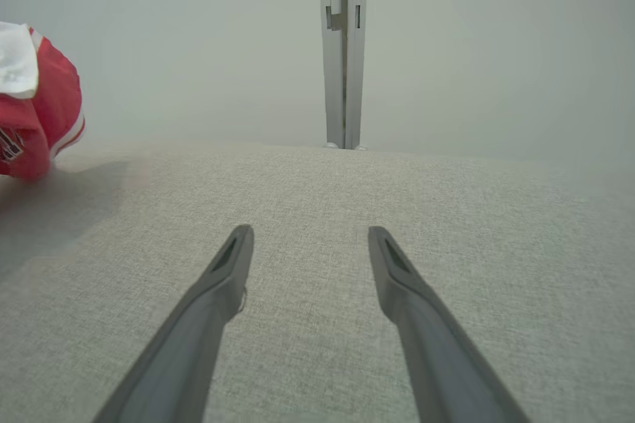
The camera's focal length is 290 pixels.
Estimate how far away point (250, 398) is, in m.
0.138
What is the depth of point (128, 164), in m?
0.378
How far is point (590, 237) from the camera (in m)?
0.202
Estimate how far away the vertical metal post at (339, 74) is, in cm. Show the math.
Actual span ~ 7.9 cm
Edge pixels: (323, 74), (363, 74)
Span in the image = 363 - 323 = 40 px
Distance = focal length * actual span / span in the image = 290 * 7.9 / 40 = 57.3 cm
